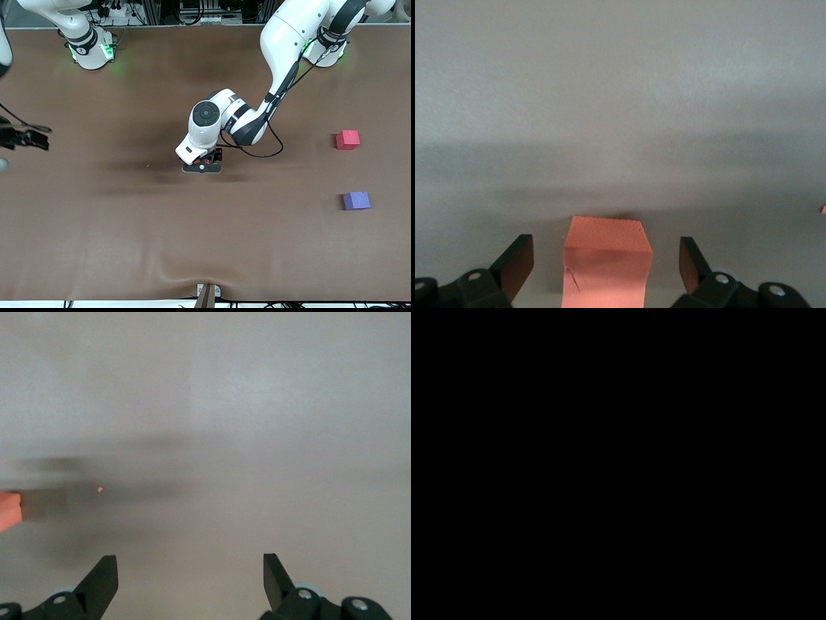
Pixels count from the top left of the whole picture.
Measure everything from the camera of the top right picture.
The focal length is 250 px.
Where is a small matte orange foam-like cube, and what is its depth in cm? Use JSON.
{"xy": [606, 263], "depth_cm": 15.6}
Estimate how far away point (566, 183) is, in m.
0.21
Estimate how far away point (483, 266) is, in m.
0.21
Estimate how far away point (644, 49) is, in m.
0.20
